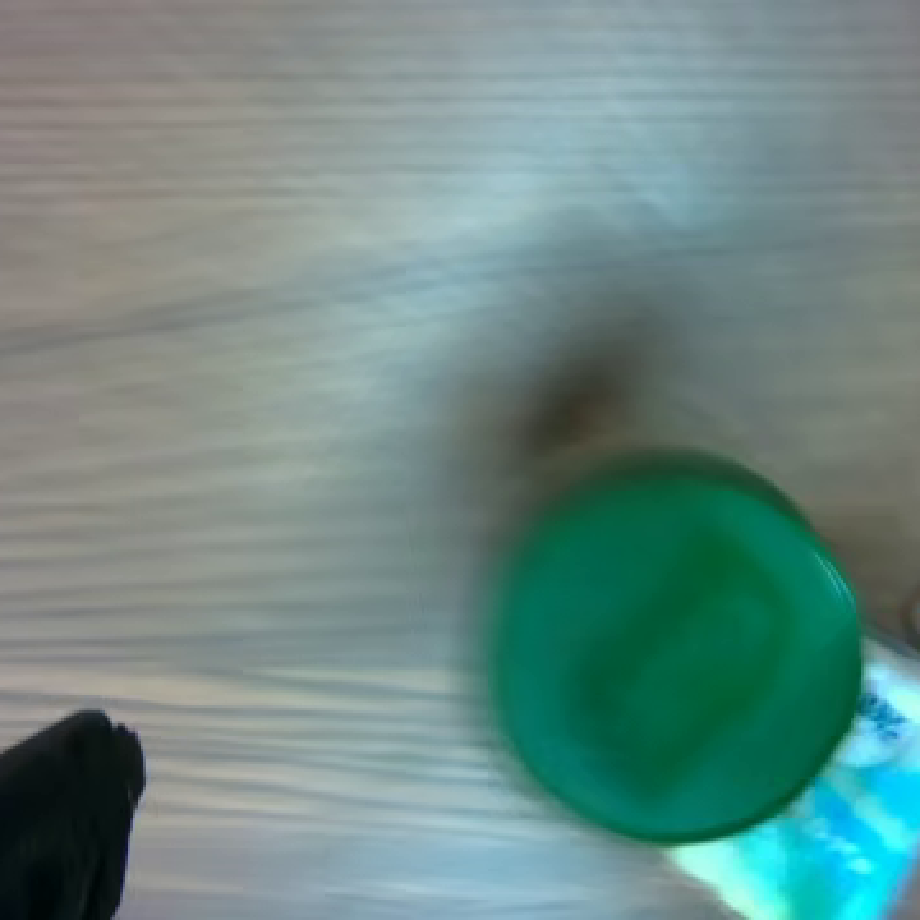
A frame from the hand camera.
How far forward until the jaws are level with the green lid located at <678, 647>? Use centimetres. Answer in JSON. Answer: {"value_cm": 3.5}
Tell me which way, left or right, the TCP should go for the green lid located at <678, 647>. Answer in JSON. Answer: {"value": "right"}
